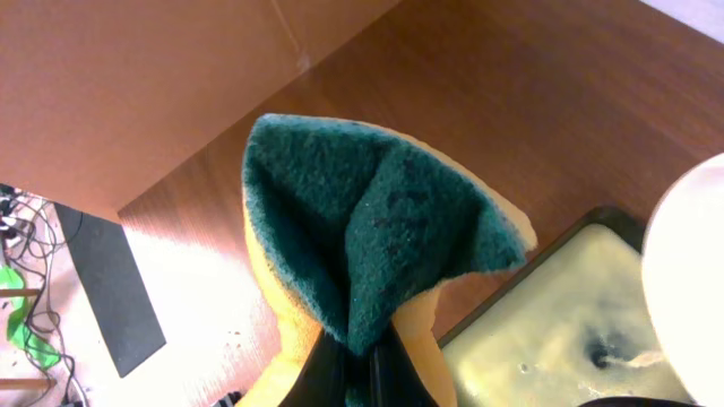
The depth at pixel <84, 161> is 49.4cm.
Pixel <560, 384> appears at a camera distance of 36.5cm.
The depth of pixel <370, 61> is 58.8cm.
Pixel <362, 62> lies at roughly 59.0cm from the camera.
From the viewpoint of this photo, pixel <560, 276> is 40.3cm away.
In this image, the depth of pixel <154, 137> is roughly 53.1cm.
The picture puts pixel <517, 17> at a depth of 55.7cm.
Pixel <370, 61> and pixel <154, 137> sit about 34.6cm from each other.
